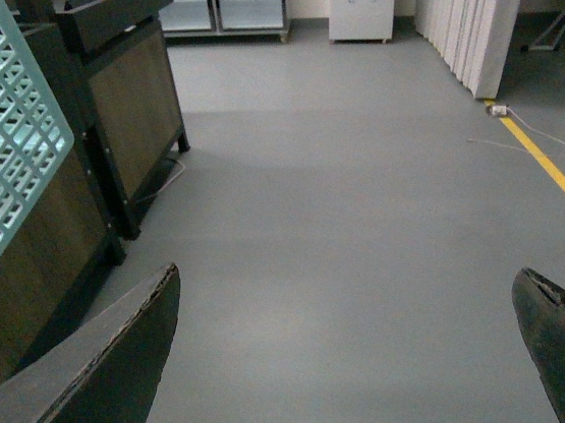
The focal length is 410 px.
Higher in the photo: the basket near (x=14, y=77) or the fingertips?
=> the basket near (x=14, y=77)
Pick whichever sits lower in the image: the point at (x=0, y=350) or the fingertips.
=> the point at (x=0, y=350)
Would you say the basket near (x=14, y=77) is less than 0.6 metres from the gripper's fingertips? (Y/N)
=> Y
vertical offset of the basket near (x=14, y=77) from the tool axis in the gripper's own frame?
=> down: 0.033 metres
